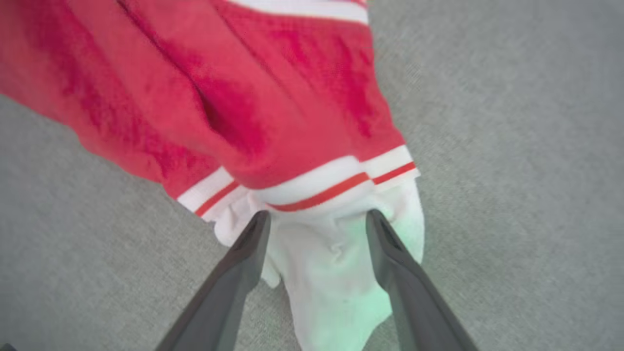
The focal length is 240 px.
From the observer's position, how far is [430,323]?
0.195 feet

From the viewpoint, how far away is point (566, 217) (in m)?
0.139

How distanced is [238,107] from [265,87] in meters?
0.013

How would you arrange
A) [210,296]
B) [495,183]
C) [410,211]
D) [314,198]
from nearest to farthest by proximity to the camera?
[210,296], [314,198], [410,211], [495,183]

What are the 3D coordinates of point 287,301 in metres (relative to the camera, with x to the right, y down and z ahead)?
(-0.012, 0.066, 0.125)

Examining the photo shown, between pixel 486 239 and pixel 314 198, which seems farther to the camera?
pixel 486 239

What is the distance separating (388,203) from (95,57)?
0.502ft

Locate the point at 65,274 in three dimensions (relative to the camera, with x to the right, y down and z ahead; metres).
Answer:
(-0.135, 0.054, 0.126)

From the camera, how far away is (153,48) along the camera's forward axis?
94mm

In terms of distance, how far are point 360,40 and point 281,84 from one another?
0.139 ft

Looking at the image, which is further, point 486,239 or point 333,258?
point 486,239

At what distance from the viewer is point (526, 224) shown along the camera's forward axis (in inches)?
5.30

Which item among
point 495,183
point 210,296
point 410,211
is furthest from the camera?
point 495,183

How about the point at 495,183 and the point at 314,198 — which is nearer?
the point at 314,198

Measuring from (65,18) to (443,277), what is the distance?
0.747ft

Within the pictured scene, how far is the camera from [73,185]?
124 mm

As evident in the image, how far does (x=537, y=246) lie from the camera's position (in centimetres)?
13.5

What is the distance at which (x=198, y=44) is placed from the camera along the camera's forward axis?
0.090 meters

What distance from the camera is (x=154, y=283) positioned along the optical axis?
0.125 meters

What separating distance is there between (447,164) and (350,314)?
9.2 centimetres

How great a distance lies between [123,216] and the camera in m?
0.124

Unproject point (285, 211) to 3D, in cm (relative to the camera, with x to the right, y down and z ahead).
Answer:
(-1.1, 1.5, 9.8)

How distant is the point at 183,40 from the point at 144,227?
0.306 feet
